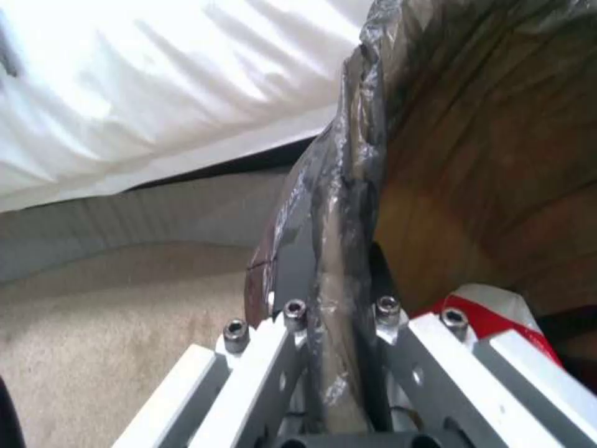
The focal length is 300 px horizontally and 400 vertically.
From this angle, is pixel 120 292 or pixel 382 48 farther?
pixel 120 292

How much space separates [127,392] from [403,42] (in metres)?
0.638

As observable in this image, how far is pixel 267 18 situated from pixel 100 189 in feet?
1.185

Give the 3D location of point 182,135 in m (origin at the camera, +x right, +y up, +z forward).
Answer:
(-0.175, 0.104, 0.460)

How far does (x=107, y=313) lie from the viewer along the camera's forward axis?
2.186 ft

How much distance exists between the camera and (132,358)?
0.601 m

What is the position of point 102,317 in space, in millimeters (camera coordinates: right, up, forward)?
(-429, -151, 661)

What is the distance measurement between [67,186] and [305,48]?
0.444 m

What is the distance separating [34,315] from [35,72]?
473 mm

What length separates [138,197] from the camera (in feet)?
2.250

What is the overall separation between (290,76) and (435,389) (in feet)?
1.310

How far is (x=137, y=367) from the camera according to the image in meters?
0.590

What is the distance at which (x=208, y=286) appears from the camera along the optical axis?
2.257 ft

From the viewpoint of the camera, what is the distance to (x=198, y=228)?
72.1 cm

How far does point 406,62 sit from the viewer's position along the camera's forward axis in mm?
127

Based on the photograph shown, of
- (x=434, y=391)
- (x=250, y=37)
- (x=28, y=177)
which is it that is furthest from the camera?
(x=28, y=177)

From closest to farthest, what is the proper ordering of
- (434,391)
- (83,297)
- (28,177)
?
1. (434,391)
2. (28,177)
3. (83,297)

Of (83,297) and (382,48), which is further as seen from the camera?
(83,297)

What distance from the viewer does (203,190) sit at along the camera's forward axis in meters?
0.647

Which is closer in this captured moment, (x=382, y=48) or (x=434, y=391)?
(x=434, y=391)

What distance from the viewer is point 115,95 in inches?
16.85

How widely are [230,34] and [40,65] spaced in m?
0.262

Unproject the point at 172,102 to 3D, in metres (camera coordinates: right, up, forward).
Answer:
(-0.180, 0.134, 0.433)
